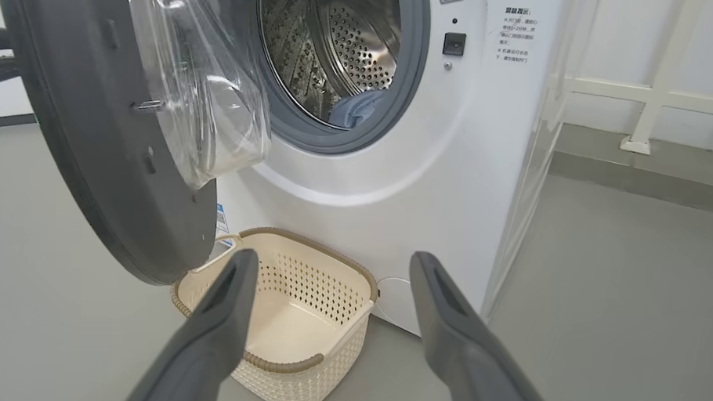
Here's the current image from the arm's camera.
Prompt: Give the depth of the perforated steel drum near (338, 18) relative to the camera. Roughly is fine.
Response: About 27 inches.

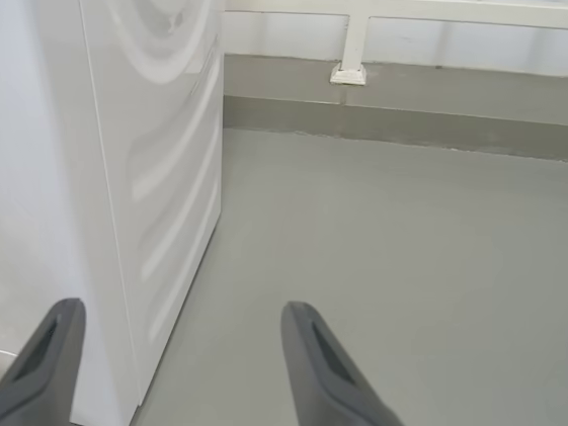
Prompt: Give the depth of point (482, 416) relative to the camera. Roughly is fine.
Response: About 22 inches.

